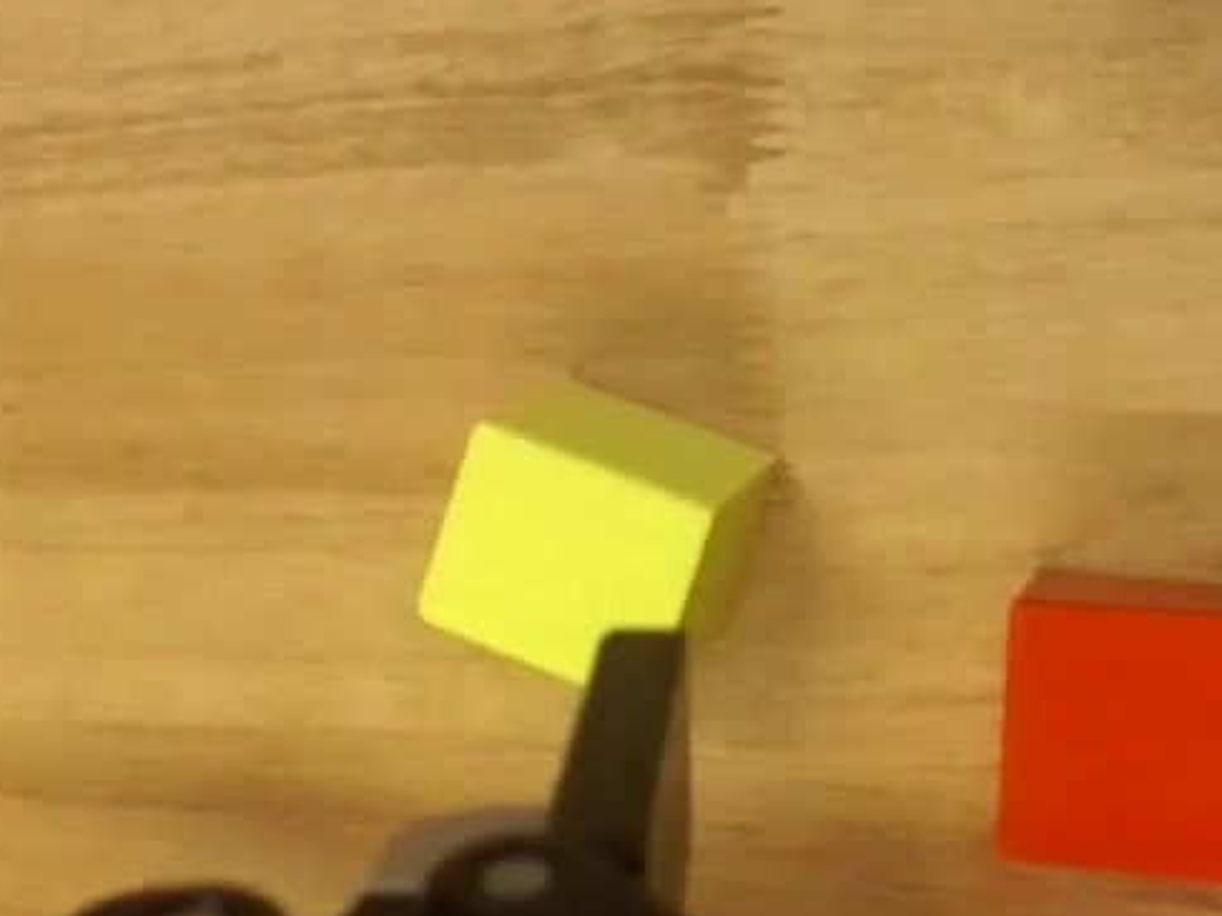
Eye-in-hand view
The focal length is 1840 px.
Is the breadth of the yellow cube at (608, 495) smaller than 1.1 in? no
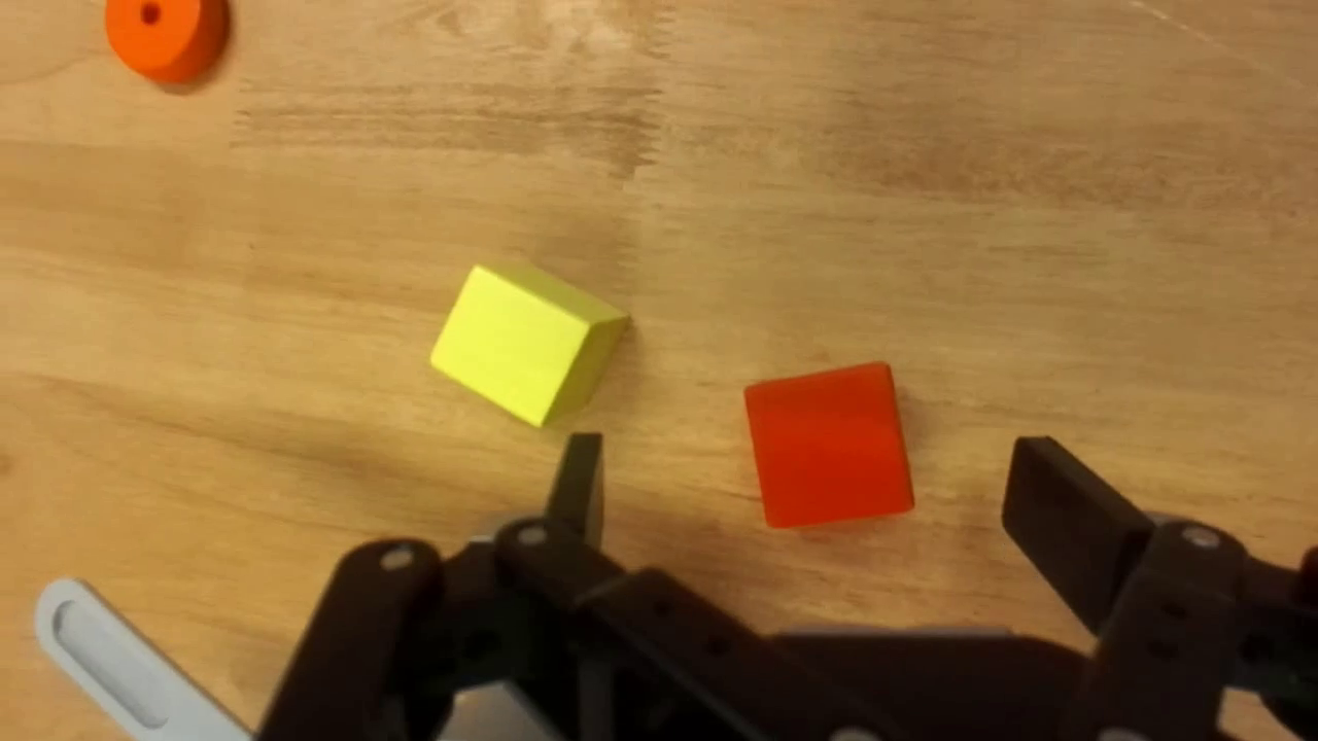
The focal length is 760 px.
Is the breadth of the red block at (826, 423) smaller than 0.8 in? no
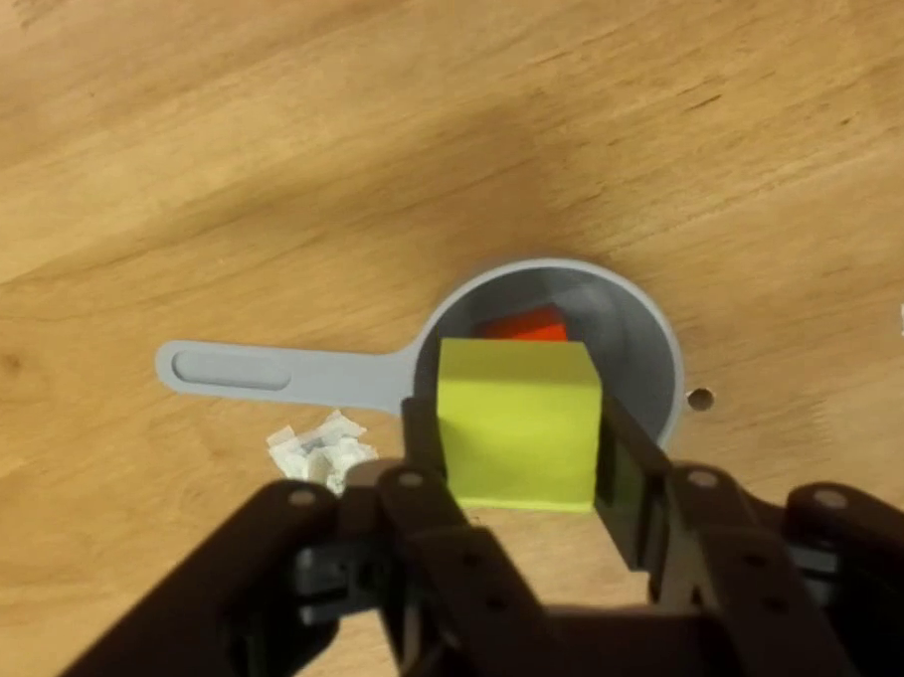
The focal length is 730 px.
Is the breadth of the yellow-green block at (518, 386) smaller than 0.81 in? no
